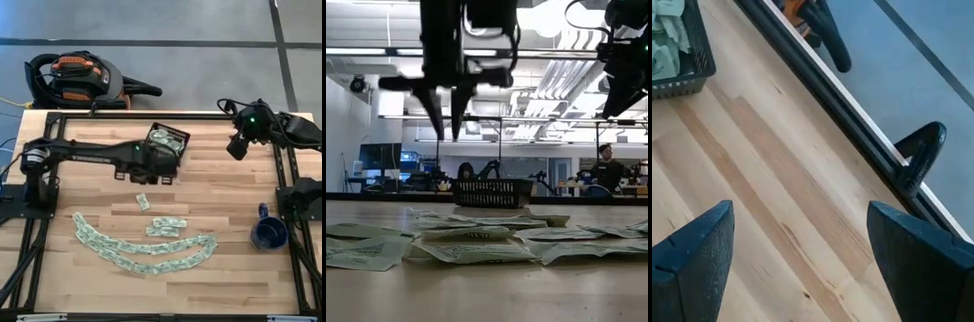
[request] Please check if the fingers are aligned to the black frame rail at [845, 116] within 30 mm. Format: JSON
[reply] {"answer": false}
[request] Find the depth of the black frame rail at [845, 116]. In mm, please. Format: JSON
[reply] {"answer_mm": 324}
